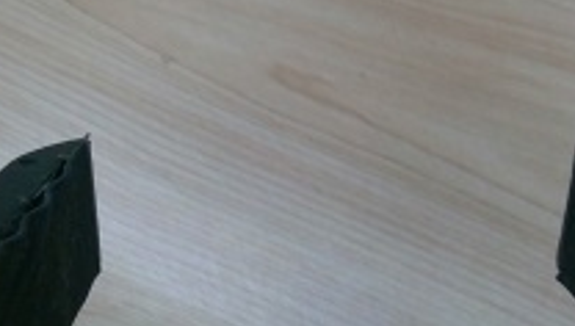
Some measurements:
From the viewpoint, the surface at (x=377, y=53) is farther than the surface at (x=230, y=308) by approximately 32 mm.
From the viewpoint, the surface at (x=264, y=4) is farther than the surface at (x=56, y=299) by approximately 127 mm.
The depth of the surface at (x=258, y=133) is 190 mm.
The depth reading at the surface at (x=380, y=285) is 172 mm.
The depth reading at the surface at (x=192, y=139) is 189 mm.
